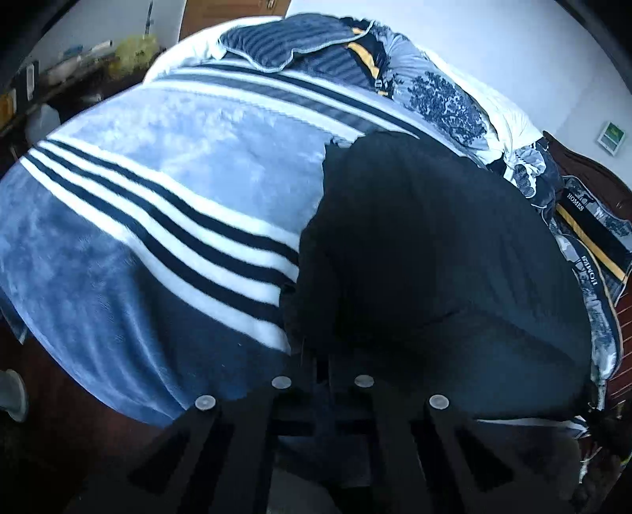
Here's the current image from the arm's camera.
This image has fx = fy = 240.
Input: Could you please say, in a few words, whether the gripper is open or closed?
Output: Closed, or nearly so
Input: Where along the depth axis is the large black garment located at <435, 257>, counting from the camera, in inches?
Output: 7.1
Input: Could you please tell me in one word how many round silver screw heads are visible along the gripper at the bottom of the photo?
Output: Four
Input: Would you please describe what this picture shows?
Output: A black gripper is in front of a large piece of black fabric lying on a bed with a striped blue blanket and patterned pillows.
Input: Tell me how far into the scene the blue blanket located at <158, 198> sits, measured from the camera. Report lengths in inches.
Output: 6.9
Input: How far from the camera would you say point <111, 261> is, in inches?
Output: 5.1
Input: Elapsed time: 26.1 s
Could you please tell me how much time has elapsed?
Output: The elapsed time is 26.1 seconds.
